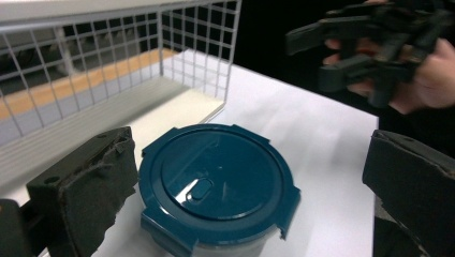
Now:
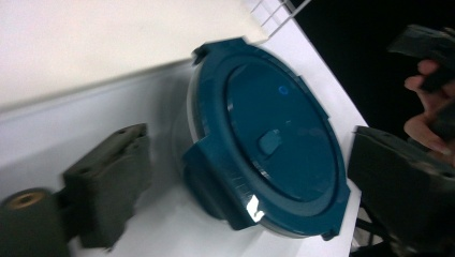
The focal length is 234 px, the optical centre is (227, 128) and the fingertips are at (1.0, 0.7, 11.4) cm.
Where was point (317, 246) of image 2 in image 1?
[327, 239]
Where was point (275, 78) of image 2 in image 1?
[205, 139]
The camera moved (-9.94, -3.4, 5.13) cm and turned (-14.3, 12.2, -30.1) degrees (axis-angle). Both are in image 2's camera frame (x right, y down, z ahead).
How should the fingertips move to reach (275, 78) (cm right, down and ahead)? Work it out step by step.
Match in image 1: (205, 139)
Lens distortion: small
Corrected for the turn = (205, 139) rotated by (14.3, -12.2, 30.1) degrees = (167, 54)
Disparity in x = 167 - 275 = -108 px
Pixels from centre = 167 - 227 = -60 px
Depth = (focal length × move right - pixels from centre × move ahead) / disparity = (234 × (-9.94) - (-60) × 5.13) / (-108) = (-2325.96 - (-307.8)) / (-108) = -2018.16 / (-108) = 18.7 cm
Right of the camera = (x - centre x) × depth / focal length = (275 - 227) × 18.7 / 234 = 3.8 cm
Down from the camera = (y - centre y) × depth / focal length = (78 - 128) × 18.7 / 234 = -4.0 cm
Offset = (right, down, depth) - fingertips = (3.8, -4.0, 18.7) - (1.0, 0.7, 11.4) = (2.8, -4.7, 7.3) cm
If I closed now, would that point be between the fingertips? no
